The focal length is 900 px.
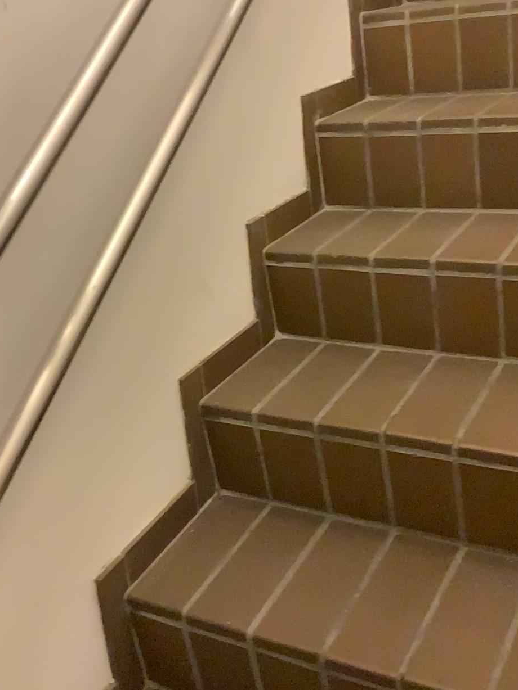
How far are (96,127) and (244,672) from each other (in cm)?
80

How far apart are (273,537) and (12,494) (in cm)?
47

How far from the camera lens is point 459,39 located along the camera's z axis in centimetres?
190

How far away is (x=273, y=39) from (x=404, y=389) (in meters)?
0.68

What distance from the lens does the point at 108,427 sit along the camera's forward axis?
1.28 meters

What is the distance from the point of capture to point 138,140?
1260 millimetres

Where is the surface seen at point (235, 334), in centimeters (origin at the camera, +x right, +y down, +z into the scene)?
(-4, -2, 160)

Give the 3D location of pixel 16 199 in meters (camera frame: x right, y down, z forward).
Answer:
(-0.29, -0.17, 1.04)

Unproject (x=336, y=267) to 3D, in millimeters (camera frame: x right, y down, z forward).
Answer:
(140, -141, 1622)

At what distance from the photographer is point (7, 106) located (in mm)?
1044

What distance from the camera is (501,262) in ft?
4.83

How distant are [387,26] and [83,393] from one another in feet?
3.79

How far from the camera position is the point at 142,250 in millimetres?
1306

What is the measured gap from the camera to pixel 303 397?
1476 mm

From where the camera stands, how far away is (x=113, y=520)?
1319mm

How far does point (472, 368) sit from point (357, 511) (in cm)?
30

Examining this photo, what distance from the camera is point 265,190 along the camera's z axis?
1658mm

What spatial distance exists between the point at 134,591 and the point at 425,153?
3.24 ft
